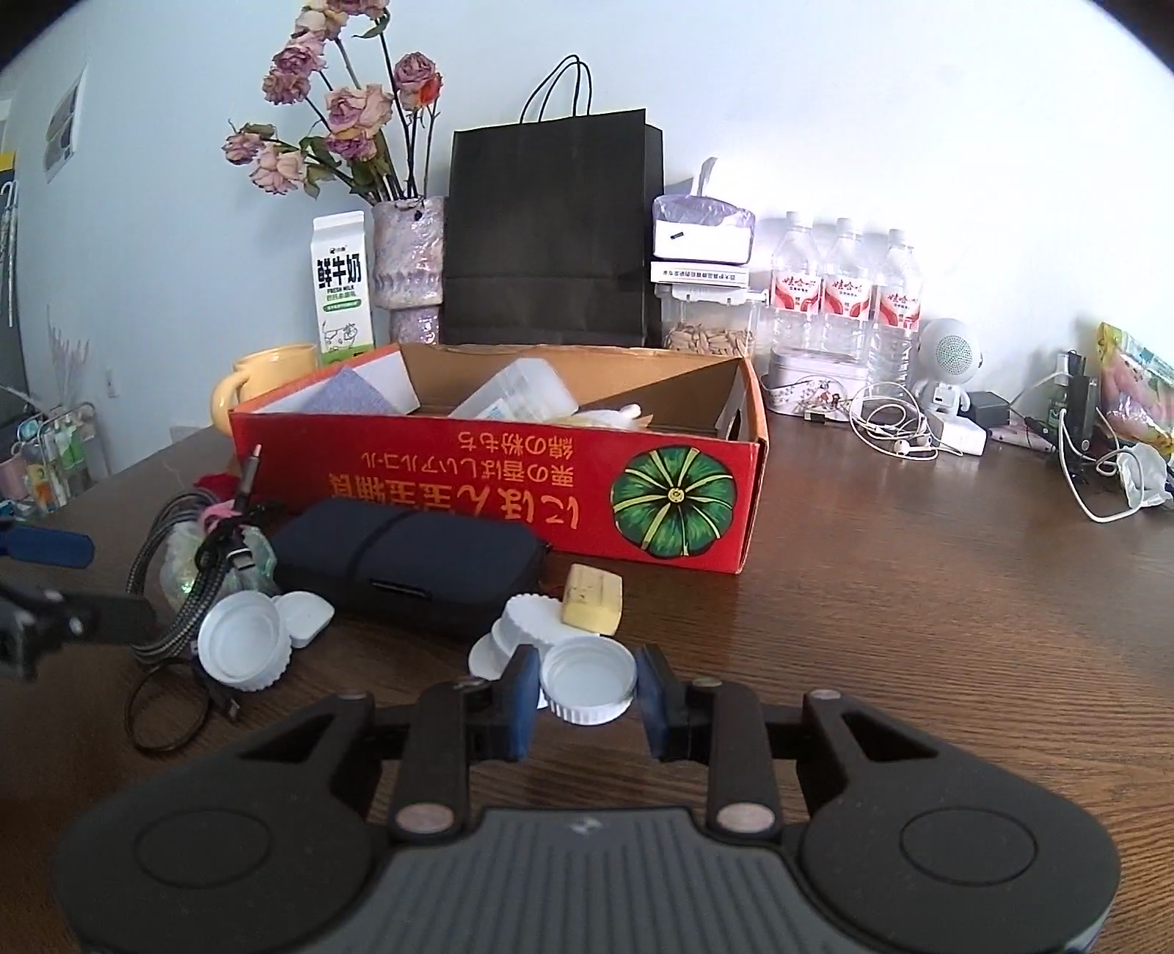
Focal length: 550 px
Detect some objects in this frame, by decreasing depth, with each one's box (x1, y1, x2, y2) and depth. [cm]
1. flower vase: [371, 197, 444, 343], 61.0 cm
2. milk carton: [311, 211, 374, 364], 57.4 cm
3. black paper bag: [442, 110, 663, 346], 55.2 cm
4. plastic water bottle: [770, 211, 822, 349], 54.8 cm
5. plastic water bottle: [821, 218, 872, 363], 53.9 cm
6. plastic water bottle: [868, 229, 922, 385], 51.4 cm
7. yellow mug: [211, 343, 318, 436], 44.6 cm
8. red cardboard box: [230, 344, 768, 573], 25.2 cm
9. yellow block: [561, 564, 622, 636], 20.2 cm

